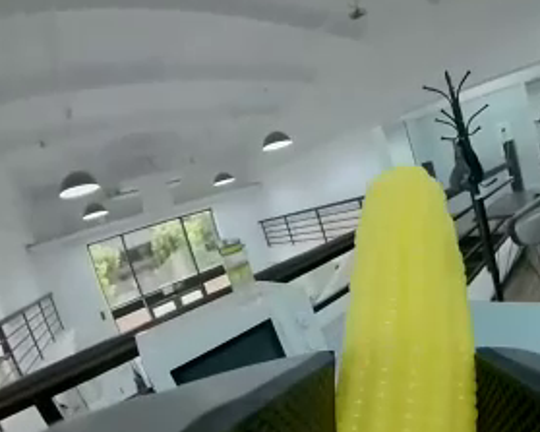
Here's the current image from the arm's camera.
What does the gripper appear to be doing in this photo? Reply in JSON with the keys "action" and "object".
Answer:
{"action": "holding", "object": "yellow corn cob"}
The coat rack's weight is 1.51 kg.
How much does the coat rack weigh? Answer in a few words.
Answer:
1.51 kg
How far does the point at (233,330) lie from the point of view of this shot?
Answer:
0.72 meters
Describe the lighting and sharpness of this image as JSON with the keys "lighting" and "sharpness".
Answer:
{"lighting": "bright", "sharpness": "slightly blurry"}
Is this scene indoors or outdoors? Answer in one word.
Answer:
Indoors
